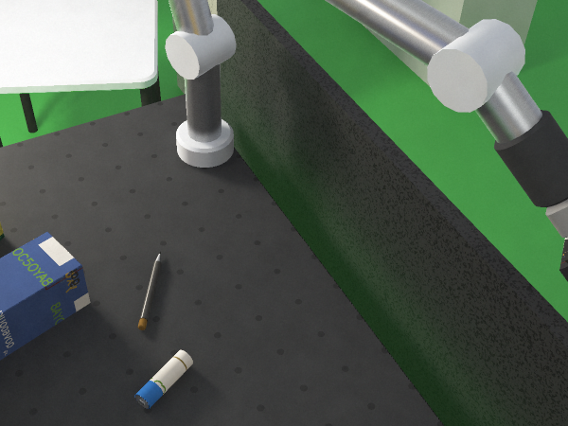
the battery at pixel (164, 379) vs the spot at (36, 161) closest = The battery at pixel (164, 379)
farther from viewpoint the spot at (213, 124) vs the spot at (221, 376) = The spot at (213, 124)
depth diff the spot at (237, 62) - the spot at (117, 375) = 0.294 meters
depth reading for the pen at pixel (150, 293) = 0.936 meters
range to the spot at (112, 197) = 1.060 meters
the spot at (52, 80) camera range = 1.862 meters
